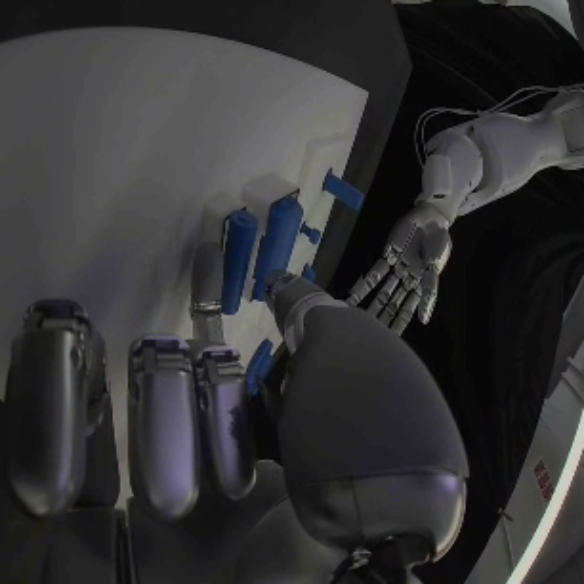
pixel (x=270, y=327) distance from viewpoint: 14.0 inches
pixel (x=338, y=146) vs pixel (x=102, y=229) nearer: Pixel (x=102, y=229)
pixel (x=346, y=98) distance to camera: 9.0 inches
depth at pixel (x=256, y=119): 5.0 inches
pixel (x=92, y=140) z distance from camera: 2.3 inches
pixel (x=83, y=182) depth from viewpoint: 2.4 inches
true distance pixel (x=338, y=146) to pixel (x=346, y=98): 1.8 inches
